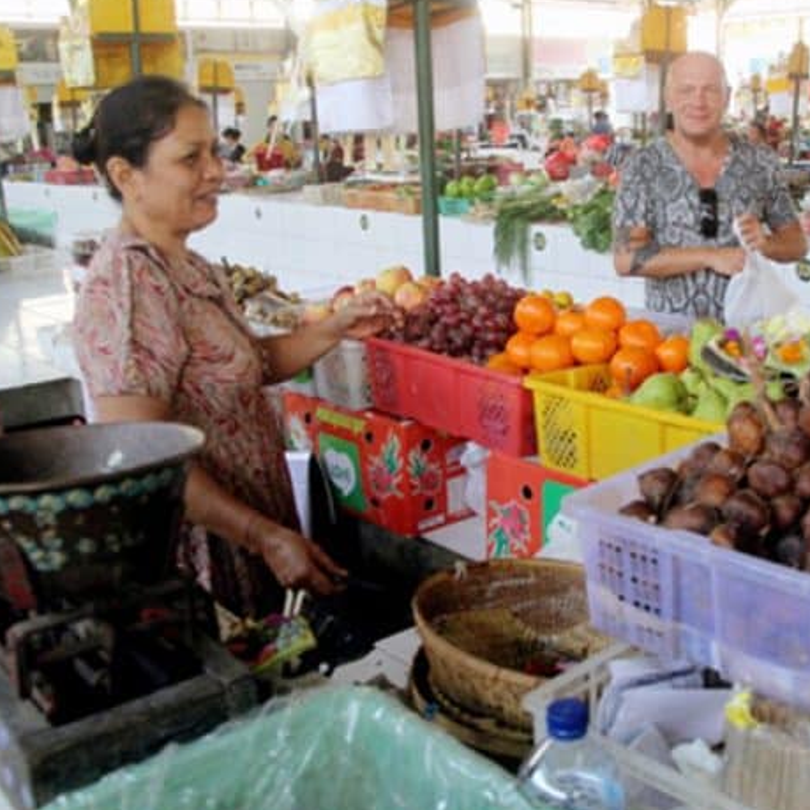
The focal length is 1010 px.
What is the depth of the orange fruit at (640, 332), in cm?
271.3
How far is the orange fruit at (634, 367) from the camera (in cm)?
264.5
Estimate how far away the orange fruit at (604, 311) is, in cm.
280.3
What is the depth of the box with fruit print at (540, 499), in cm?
290.0
